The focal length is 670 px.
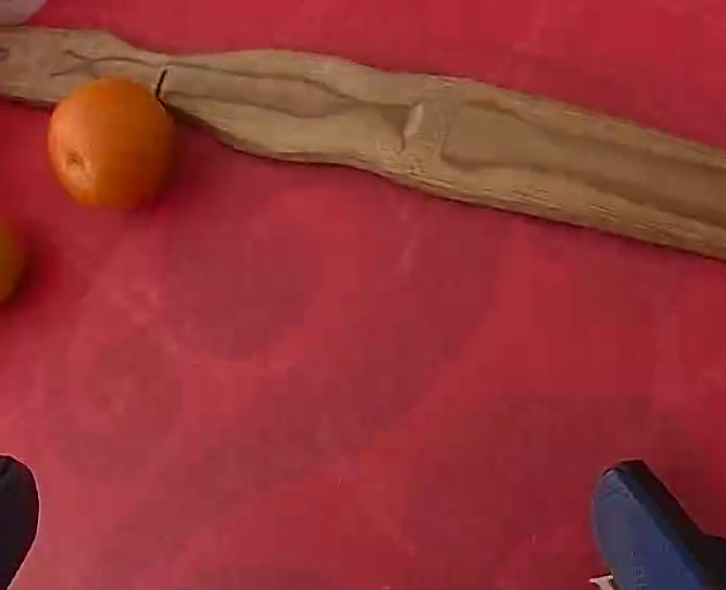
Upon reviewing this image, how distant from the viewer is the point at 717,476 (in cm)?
10.8

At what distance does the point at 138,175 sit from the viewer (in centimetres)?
16.0

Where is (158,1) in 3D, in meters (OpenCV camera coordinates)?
(-0.070, -0.102, 0.210)

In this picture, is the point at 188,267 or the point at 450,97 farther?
the point at 188,267

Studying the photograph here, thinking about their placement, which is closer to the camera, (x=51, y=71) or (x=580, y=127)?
(x=580, y=127)

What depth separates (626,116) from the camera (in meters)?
0.136

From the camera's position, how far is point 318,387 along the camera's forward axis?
0.468 ft

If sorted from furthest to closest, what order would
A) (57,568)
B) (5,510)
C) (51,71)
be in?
(51,71)
(57,568)
(5,510)

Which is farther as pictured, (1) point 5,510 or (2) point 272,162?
(2) point 272,162

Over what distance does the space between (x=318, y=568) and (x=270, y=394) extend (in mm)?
40

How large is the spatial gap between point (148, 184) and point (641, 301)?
0.394 ft

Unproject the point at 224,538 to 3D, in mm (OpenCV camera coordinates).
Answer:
(-30, 54, 139)

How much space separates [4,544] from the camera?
0.292ft

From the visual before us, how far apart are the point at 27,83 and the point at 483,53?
160 millimetres

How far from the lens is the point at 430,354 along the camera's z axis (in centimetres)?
13.6

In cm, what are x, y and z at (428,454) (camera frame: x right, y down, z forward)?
(1.3, 3.2, 13.0)

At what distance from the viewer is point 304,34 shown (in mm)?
178

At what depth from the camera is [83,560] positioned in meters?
0.150

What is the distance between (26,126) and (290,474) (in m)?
0.163

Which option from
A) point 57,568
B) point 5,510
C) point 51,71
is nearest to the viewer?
point 5,510

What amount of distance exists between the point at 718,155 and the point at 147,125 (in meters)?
0.131

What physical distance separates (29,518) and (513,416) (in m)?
0.090

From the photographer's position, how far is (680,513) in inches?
3.55
